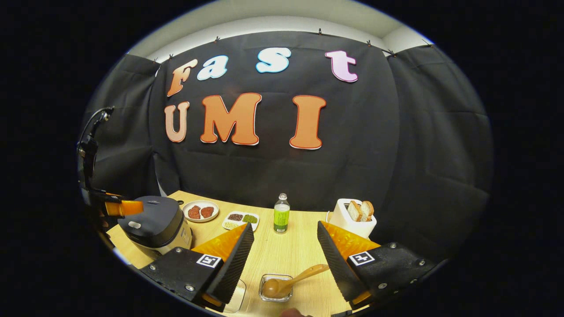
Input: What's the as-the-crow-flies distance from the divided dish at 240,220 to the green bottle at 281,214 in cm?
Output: 23.3 cm
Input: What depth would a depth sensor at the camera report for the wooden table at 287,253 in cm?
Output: 40.8 cm
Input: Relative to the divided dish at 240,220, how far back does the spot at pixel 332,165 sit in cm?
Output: 11.1 cm
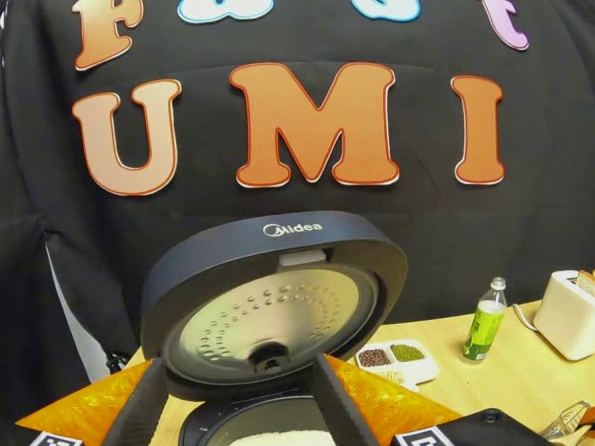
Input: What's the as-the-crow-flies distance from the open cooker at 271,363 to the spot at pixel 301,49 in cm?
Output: 68.3 cm
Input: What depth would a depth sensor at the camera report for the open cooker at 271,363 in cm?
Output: 29.3 cm
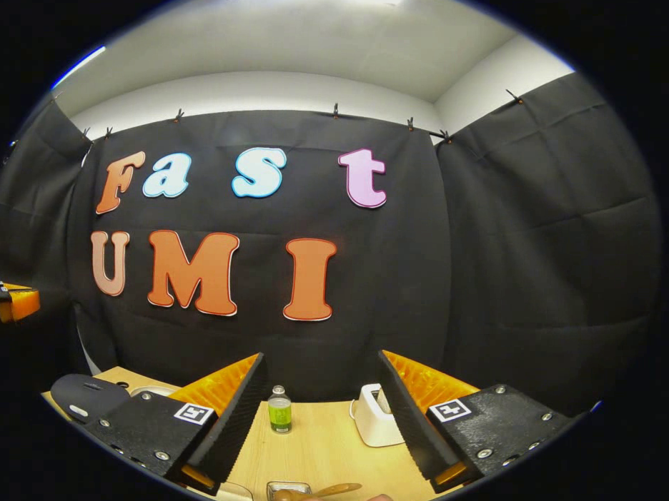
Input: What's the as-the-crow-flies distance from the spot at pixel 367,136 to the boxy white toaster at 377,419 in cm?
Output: 117.4 cm
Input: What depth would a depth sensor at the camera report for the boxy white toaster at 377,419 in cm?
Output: 38.7 cm
